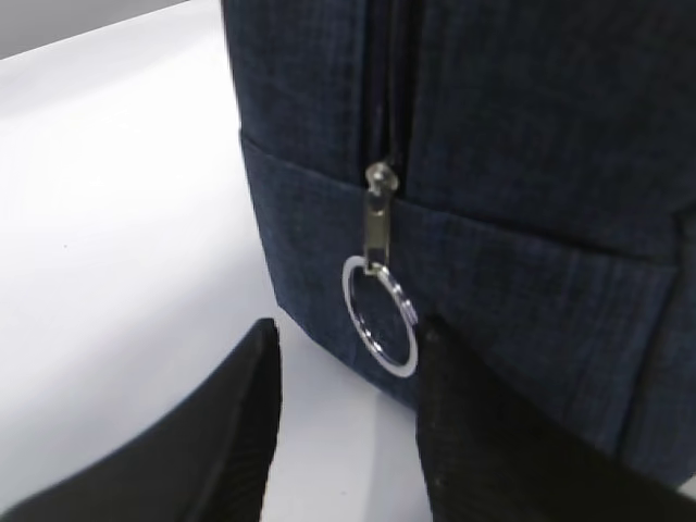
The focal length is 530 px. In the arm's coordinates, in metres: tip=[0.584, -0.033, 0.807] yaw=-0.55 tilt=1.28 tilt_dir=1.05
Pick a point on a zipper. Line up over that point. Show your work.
Zipper: at (377, 212)
Spot straight below the gripper: (360, 466)
Gap right in the picture ≈ 0.009 m
Gap up in the picture ≈ 0.015 m
Picture right, in the arm's axes = (cos(yaw), sin(yaw)) = (cos(-0.55), sin(-0.55)) = (0.853, -0.523)
Picture up, in the arm's axes = (-sin(yaw), cos(yaw)) = (0.523, 0.853)
Move = gap right × picture right + gap up × picture up = 0.009 × (0.853, -0.523) + 0.015 × (0.523, 0.853) = (0.016, 0.008) m
Goal = tip + move = (0.584, -0.033) + (0.016, 0.008) = (0.600, -0.025) m
Length of the move = √(0.016² + 0.008²) = 0.018 m
Lined up to begin with (within 0.02 m)? 0.018 < 0.02, so yes
